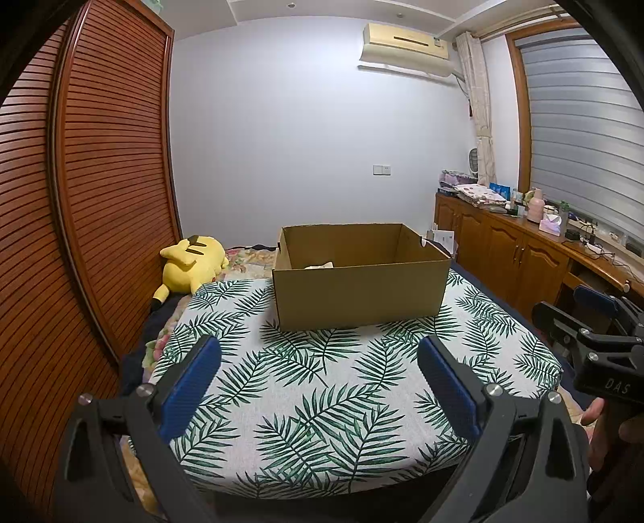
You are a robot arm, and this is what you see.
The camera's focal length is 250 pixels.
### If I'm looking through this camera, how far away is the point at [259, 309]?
The camera is 0.488 m from the point at [259, 309].

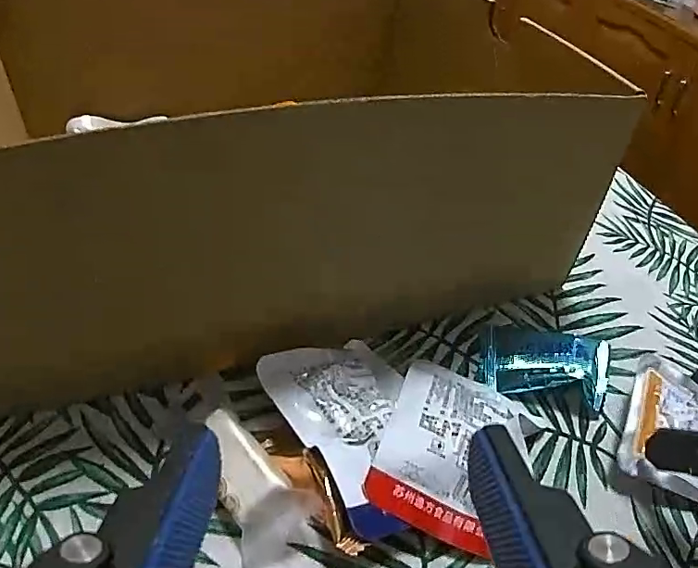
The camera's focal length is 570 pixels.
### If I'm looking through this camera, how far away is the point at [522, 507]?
The camera is 0.090 m from the point at [522, 507].

